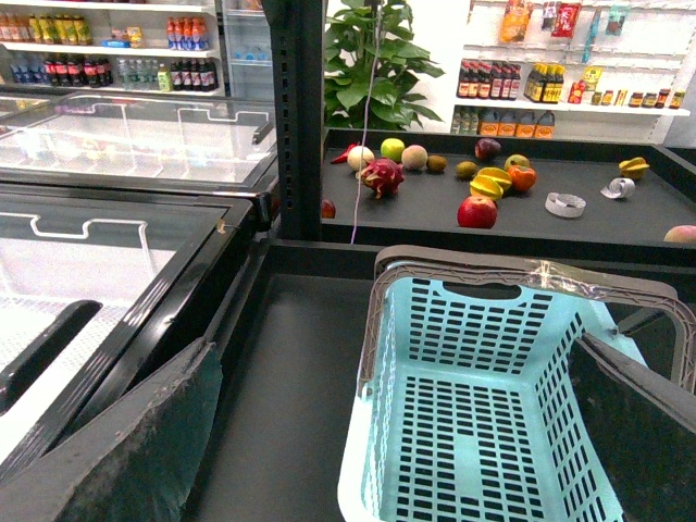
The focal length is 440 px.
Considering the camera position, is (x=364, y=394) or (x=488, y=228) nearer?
(x=364, y=394)

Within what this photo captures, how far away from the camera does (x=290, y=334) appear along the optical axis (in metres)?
0.76

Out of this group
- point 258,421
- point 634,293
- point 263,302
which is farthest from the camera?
point 263,302

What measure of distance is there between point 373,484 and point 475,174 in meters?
1.22

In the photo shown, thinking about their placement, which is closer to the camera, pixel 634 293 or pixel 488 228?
pixel 634 293

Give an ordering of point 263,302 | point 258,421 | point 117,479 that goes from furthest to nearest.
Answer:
point 263,302 > point 258,421 > point 117,479

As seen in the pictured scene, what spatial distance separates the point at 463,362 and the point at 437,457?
0.545 feet

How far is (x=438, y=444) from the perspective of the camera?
589 millimetres

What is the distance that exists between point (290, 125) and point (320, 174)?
11.6 centimetres

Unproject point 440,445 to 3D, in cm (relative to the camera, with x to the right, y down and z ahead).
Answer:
(12.7, 24.3, 58.8)

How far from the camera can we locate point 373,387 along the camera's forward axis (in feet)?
1.36

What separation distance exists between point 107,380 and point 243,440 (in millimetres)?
198

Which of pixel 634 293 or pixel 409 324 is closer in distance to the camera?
pixel 634 293

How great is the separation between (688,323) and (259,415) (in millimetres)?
514

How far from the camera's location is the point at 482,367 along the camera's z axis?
0.69 metres

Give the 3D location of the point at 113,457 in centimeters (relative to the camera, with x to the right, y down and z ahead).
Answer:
(-3.5, 2.8, 6.4)

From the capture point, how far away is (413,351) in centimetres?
69.0

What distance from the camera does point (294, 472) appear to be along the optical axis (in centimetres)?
54.5

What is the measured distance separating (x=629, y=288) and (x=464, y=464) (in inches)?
12.42

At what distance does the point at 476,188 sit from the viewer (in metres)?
1.28

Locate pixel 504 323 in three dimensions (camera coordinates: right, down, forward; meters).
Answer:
(0.232, 0.084, 0.642)

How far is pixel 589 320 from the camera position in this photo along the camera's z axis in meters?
0.55

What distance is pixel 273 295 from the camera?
0.86m
